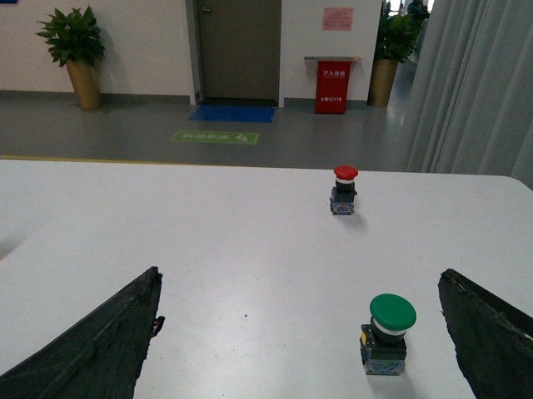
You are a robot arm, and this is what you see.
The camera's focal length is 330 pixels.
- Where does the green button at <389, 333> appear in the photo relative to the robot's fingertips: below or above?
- The green button at <389, 333> appears below the robot's fingertips in the photo.
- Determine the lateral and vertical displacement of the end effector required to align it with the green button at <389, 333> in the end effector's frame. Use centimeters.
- The gripper should go 9.0 centimeters to the right and 15.5 centimeters down.
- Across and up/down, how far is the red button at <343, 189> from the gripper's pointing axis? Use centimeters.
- To line the gripper up with the red button at <343, 189> in its own frame, it should move 10.9 centimeters to the right and 17.1 centimeters down.
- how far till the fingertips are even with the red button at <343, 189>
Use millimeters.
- About 382 millimeters, forward only.
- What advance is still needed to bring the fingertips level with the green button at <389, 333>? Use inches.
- Approx. 4.0 inches.
